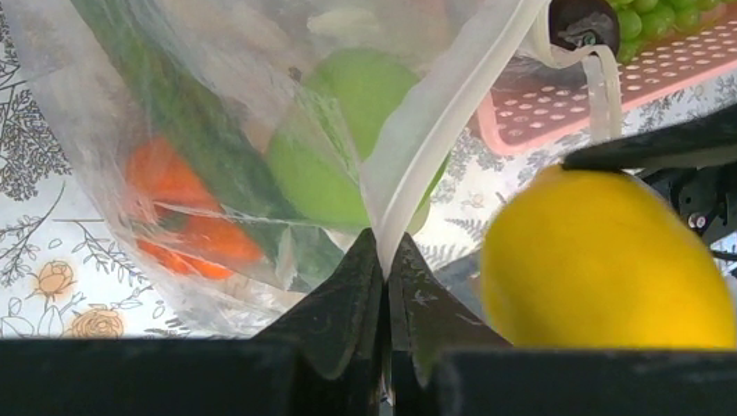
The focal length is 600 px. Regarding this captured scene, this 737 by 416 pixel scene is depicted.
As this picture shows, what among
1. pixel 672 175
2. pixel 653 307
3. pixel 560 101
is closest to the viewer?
pixel 653 307

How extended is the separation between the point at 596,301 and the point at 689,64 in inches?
12.42

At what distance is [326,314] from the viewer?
0.301 ft

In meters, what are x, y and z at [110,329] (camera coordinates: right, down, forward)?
(-0.150, 0.070, 0.359)

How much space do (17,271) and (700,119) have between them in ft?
1.098

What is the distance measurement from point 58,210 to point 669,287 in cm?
30.8

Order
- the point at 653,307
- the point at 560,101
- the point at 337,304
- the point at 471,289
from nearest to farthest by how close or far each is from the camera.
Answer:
the point at 337,304 → the point at 653,307 → the point at 560,101 → the point at 471,289

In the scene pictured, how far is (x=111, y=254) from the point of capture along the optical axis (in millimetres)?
346

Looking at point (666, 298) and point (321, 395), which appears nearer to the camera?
point (321, 395)

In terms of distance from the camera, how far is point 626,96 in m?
0.357

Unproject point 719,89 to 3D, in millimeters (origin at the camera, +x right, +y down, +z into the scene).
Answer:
(296, -99, 481)

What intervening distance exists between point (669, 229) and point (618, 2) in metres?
0.296

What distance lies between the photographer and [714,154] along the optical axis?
0.152 meters

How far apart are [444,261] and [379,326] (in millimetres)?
334

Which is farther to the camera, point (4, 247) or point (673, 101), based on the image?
point (673, 101)

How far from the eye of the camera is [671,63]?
1.249 feet

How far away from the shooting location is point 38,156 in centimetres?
31.8

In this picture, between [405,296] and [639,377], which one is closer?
[639,377]

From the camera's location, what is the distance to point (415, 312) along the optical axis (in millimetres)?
93

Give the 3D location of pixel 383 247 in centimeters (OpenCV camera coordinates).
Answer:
(0.3, 0.8, 12.7)

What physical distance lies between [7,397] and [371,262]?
0.286 ft

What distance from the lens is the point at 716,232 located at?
51.3 centimetres

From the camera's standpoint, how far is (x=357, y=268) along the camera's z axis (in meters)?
0.115
